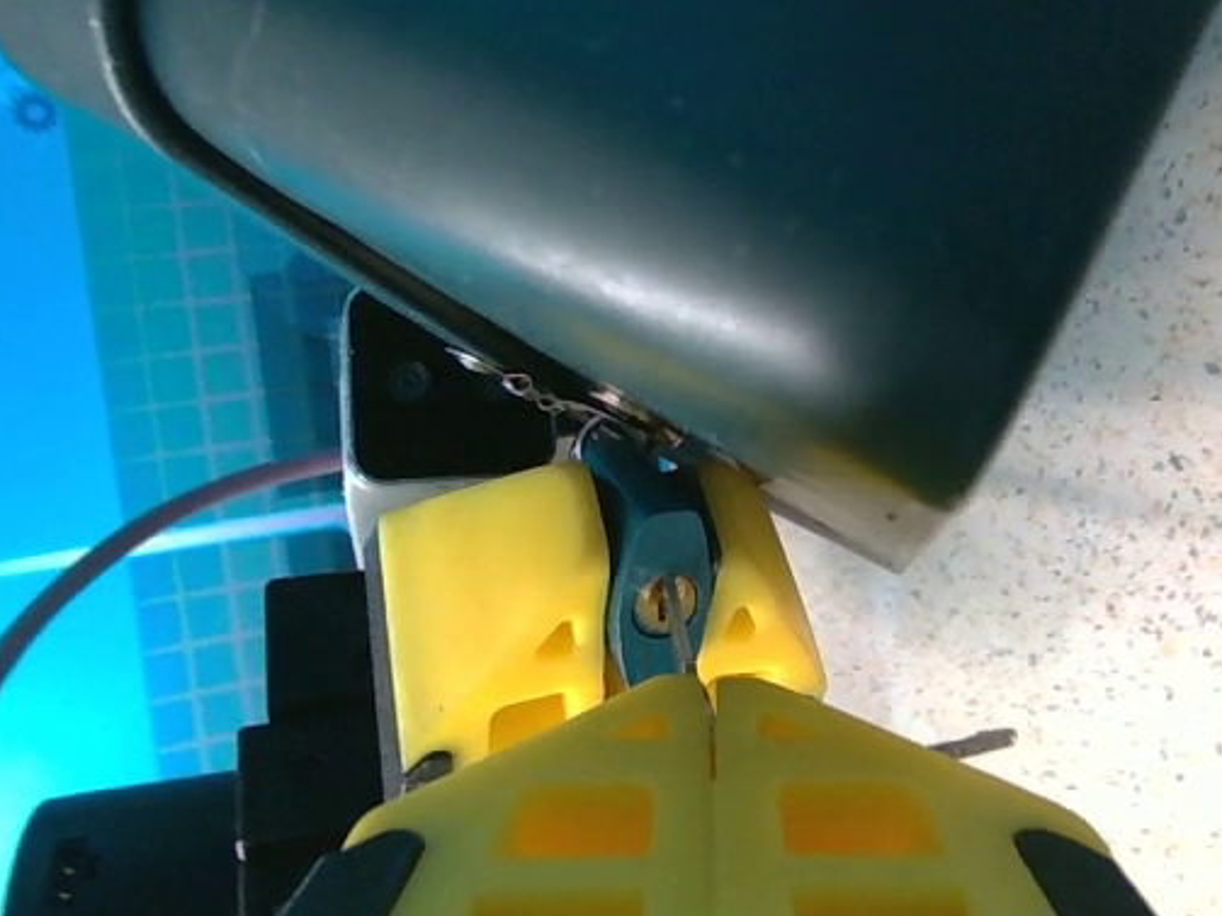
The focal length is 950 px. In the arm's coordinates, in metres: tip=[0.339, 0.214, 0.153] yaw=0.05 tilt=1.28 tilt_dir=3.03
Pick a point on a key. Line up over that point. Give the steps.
Key: pixel (679, 635)
Where the gripper would land: right of the image
Offset right in the image ≈ -0.024 m
Offset up in the image ≈ -0.006 m
Image right, in the arm's axes = (cos(yaw), sin(yaw)) = (cos(0.05), sin(0.05)) = (0.999, 0.050)
Image up, in the arm's axes = (-sin(yaw), cos(yaw)) = (-0.050, 0.999)
Move = offset right × image right + offset up × image up = -0.024 × (0.999, 0.050) + (-0.006) × (-0.050, 0.999) = (-0.024, -0.007) m
New position = tip + move = (0.339, 0.214) + (-0.024, -0.007) = (0.315, 0.207) m
Distance to move = √((-0.024)² + (-0.007)²) = 0.025 m
Lined up before moving (within 0.02 m)? 0.025 ≥ 0.02, so no
